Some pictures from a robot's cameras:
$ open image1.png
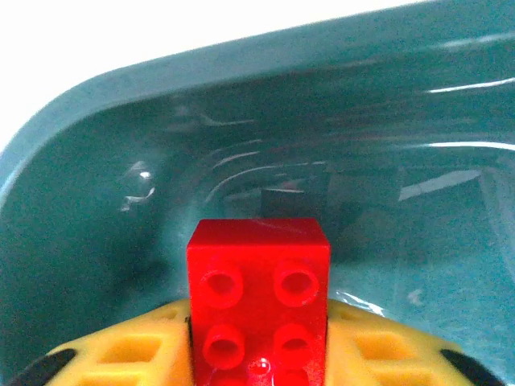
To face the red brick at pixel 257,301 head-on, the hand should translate 0 centimeters left and 2 centimeters up.
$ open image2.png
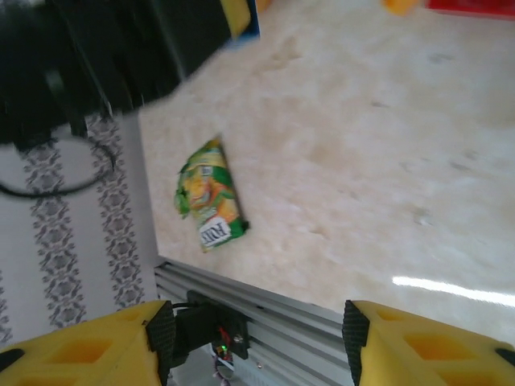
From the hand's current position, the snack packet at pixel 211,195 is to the left.
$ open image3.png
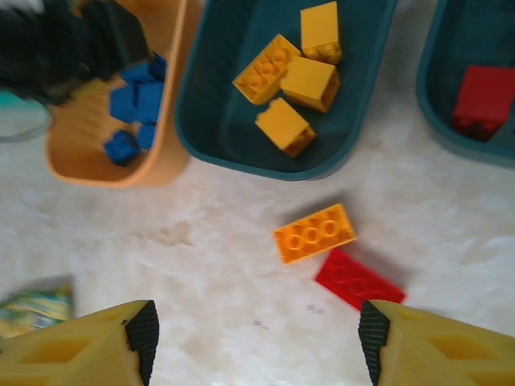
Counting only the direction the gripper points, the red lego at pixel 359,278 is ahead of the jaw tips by 12 centimeters.
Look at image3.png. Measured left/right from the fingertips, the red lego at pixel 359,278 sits 8 centimeters right.
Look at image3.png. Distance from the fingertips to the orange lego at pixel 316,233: 18 centimeters.
